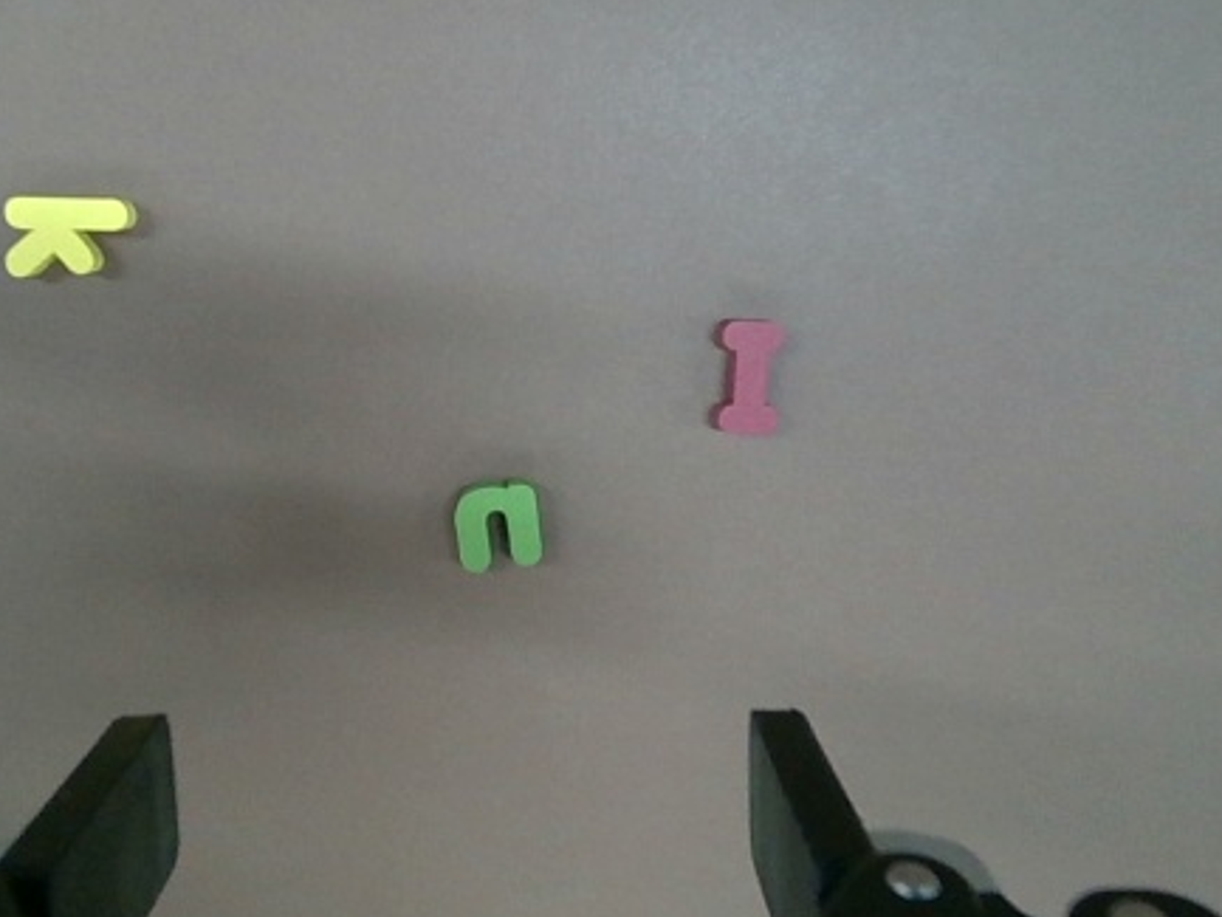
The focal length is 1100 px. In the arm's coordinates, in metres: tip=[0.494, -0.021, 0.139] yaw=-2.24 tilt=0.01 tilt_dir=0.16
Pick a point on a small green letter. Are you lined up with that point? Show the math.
Small green letter: at (512, 500)
Spot straight below the gripper: (492, 501)
Offset right in the picture ~ 0.006 m
Offset up in the picture ~ -0.001 m
Picture right, in the arm's axes = (cos(yaw), sin(yaw)) = (cos(-2.24), sin(-2.24)) = (-0.620, -0.784)
Picture up, in the arm's axes = (-sin(yaw), cos(yaw)) = (0.784, -0.620)
Move = offset right * picture right + offset up * picture up = 0.006 * (-0.620, -0.784) + (-0.001) * (0.784, -0.620) = (-0.005, -0.004) m
Target = tip + move = (0.494, -0.021) + (-0.005, -0.004) = (0.489, -0.025) m
Length of the move = sqrt((-0.005)**2 + (-0.004)**2) = 0.006 m
Lined up (within 0.02 m)? 0.006 < 0.02, so yes
